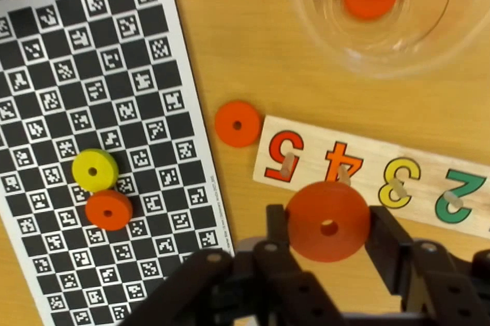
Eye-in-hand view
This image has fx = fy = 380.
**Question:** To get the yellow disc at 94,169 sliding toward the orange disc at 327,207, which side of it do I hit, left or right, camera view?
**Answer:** left

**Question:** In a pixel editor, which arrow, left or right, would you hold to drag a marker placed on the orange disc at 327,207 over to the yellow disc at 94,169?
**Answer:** left

